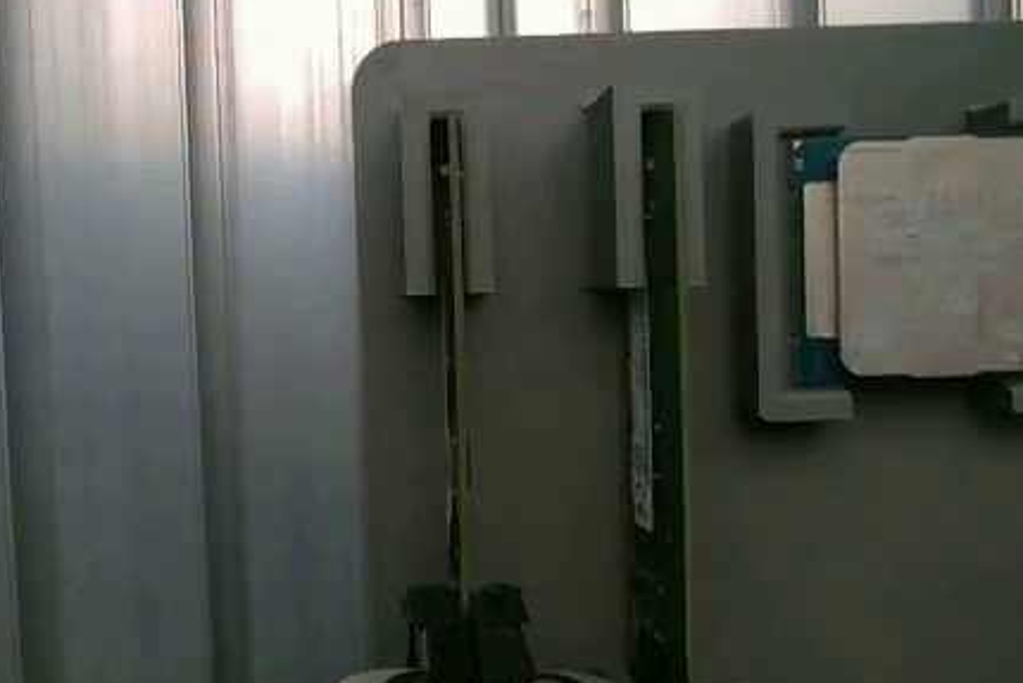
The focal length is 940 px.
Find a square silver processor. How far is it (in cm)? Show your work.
Position in the image: (938, 232)
Opposite edges: (936, 139), (936, 377)
Size in the image = 377 - 139 = 238 px
Physical size ≈ 4.3 cm
Distance from the camera = focal length × physical size / size in the image = 940 × 4.3 / 238 = 17.0 cm
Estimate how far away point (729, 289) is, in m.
0.18
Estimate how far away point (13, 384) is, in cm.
19.1
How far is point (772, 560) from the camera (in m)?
0.18
